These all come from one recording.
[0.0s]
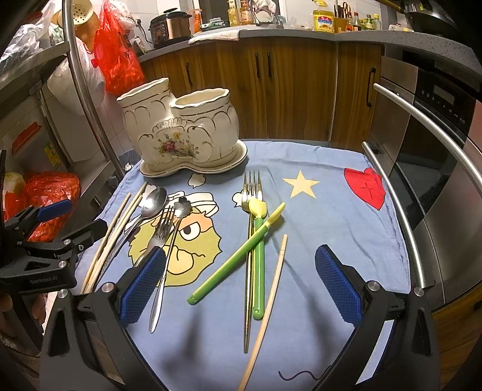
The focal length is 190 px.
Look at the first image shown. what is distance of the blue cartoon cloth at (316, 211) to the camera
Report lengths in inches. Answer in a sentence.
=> The camera is 8 inches from the blue cartoon cloth at (316, 211).
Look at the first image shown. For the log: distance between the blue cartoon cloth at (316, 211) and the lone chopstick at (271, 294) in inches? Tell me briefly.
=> Approximately 5 inches.
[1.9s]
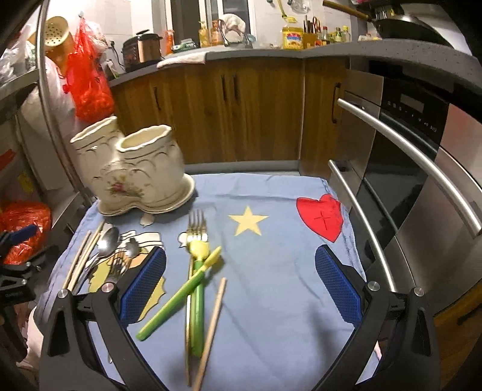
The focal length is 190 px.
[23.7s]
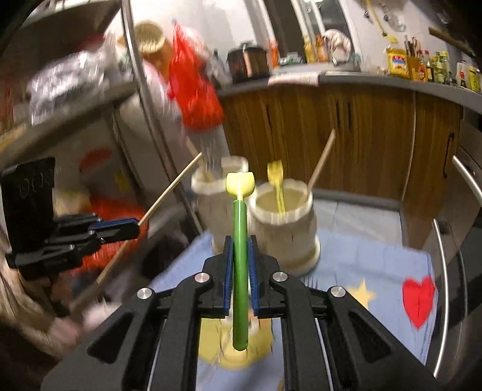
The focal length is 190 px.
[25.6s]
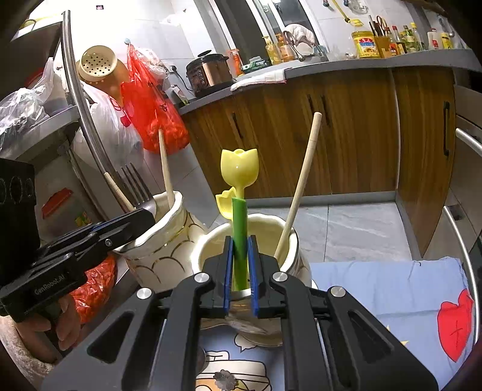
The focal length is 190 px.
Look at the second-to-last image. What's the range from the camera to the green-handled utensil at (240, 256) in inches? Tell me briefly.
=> 4 inches, roughly.
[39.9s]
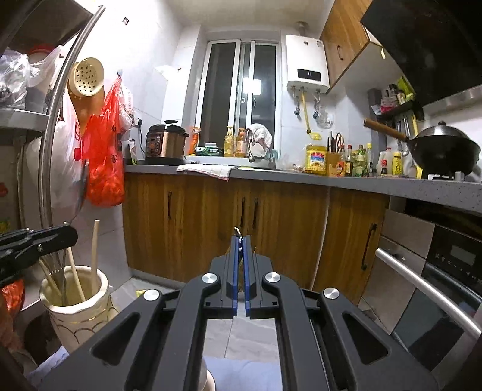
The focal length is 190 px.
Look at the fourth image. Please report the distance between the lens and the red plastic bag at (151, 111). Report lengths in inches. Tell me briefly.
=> It's 29 inches away.
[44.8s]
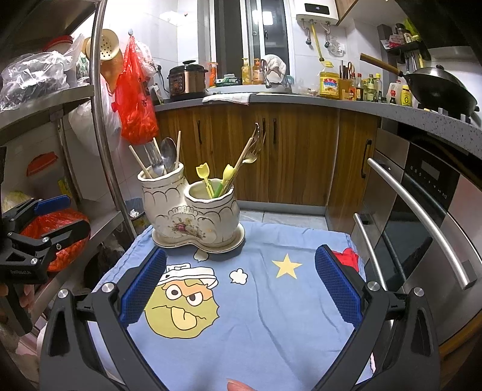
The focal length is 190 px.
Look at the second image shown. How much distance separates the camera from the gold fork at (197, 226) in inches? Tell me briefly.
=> It's 10 inches away.
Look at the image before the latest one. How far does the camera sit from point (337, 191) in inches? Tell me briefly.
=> Roughly 30 inches from the viewpoint.
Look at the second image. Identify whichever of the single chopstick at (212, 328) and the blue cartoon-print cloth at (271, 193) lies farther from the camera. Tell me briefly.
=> The blue cartoon-print cloth is further away.
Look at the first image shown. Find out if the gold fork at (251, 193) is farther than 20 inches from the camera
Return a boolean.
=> False
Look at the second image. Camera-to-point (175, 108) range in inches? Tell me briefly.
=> 38 inches or so.
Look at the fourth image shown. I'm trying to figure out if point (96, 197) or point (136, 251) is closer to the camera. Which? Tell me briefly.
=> Point (136, 251) is closer to the camera.
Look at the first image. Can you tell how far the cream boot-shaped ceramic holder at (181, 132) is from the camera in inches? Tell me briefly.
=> It's 9 inches away.
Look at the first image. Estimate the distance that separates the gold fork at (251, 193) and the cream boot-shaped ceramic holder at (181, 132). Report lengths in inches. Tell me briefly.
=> My estimate is 5 inches.
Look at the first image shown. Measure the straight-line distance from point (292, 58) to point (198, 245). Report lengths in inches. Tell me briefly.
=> Best guess: 40 inches.
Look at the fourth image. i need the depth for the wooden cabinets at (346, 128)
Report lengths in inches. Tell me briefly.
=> 29 inches, roughly.
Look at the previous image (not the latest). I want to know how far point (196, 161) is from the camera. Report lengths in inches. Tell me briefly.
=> The depth is 56 inches.
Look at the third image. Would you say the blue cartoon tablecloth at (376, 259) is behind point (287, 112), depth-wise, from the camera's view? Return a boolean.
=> False
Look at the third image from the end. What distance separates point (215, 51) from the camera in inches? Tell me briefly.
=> Point (215, 51) sits about 42 inches away.
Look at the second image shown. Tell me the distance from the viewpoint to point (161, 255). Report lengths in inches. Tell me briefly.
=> Roughly 4 inches.
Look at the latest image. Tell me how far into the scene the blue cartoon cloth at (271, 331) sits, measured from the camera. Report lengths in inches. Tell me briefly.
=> 8 inches.
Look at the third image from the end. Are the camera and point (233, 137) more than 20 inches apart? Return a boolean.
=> True
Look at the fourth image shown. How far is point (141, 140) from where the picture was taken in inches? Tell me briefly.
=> That's 27 inches.
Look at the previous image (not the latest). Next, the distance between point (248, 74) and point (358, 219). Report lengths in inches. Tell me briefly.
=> ~65 inches
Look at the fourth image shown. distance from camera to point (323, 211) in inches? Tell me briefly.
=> The depth is 40 inches.
